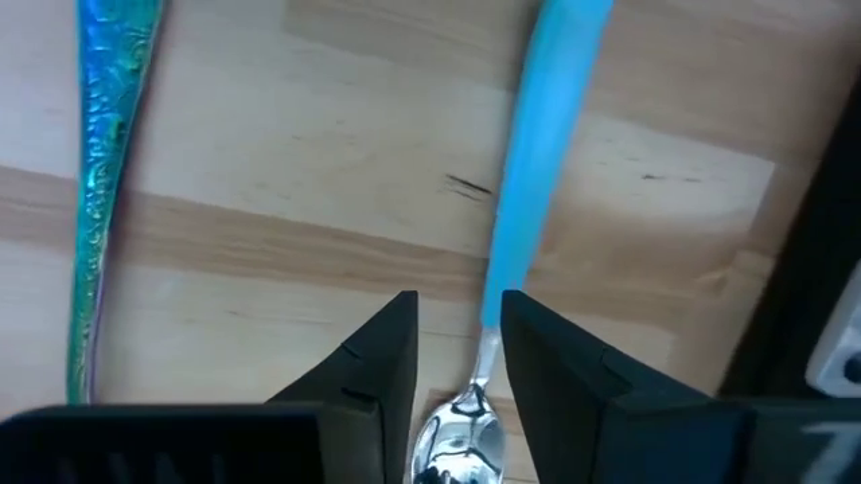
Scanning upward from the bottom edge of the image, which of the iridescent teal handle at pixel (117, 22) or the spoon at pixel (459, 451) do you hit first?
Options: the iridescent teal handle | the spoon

the spoon

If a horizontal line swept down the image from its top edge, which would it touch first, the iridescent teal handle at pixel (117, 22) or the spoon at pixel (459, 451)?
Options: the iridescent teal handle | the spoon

the iridescent teal handle

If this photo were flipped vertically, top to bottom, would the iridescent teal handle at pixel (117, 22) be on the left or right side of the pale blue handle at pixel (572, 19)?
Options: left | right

left

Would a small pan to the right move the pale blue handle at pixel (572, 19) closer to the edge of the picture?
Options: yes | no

no

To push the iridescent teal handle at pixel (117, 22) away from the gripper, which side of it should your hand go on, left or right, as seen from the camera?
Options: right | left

right

